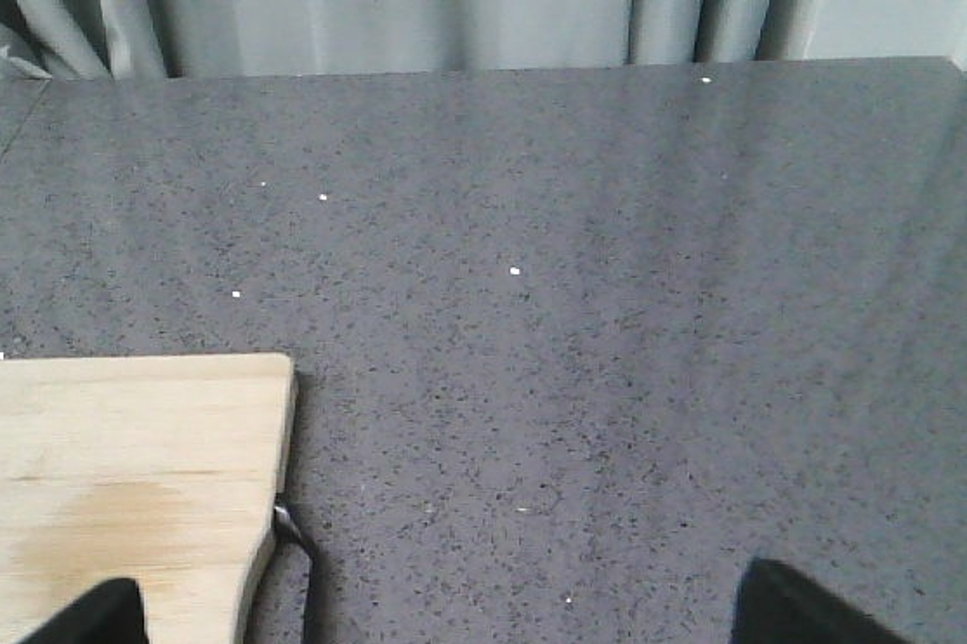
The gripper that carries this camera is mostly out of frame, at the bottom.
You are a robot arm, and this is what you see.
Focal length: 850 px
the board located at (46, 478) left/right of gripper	left
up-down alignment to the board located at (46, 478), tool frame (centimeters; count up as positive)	-8.3
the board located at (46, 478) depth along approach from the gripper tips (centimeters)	22.2
